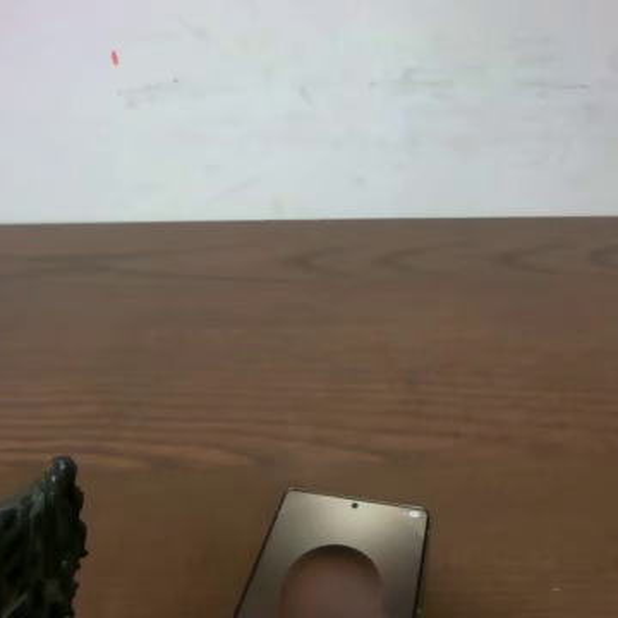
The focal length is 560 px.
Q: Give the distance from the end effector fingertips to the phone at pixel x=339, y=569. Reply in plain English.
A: 18 cm in a straight line.
